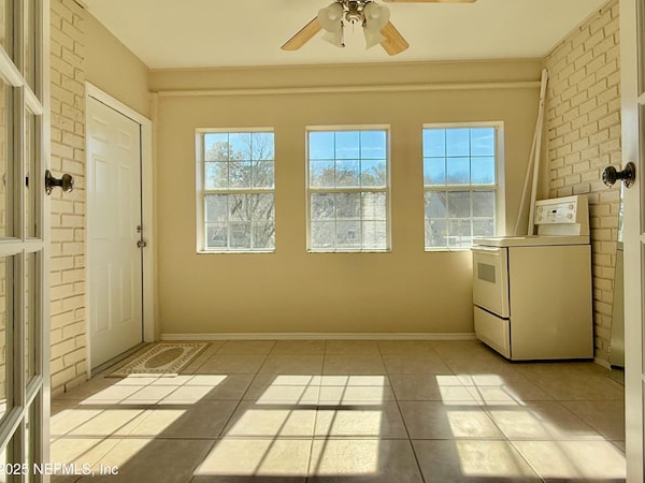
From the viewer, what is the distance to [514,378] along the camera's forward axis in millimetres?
2535

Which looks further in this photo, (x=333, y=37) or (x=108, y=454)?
(x=333, y=37)

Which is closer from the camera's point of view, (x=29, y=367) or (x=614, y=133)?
(x=29, y=367)

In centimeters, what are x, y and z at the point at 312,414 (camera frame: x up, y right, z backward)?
(-100, -6, -207)

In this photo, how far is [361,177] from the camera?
11.8 feet

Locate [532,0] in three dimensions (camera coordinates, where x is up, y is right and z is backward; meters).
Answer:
(1.75, 1.52, -2.53)

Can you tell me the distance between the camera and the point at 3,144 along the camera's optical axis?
31.3 inches

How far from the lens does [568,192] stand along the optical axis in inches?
122

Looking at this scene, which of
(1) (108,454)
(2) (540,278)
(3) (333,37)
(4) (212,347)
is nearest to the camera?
(1) (108,454)

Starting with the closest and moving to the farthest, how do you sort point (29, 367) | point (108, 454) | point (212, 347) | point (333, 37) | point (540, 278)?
1. point (29, 367)
2. point (108, 454)
3. point (333, 37)
4. point (540, 278)
5. point (212, 347)

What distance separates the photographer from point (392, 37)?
241 cm

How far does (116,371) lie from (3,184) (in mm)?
2455

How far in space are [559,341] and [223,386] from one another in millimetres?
2591

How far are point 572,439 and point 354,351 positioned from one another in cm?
171

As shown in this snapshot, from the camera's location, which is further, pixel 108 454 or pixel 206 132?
pixel 206 132

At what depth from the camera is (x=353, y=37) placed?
3014 millimetres

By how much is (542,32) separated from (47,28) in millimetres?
3450

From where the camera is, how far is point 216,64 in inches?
137

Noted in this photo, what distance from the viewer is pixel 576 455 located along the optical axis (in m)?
1.64

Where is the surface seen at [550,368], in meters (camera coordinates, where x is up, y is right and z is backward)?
(-0.97, 1.74, -2.70)

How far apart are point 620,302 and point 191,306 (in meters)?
3.62

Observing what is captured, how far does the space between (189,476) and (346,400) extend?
99cm

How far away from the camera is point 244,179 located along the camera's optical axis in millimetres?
3662
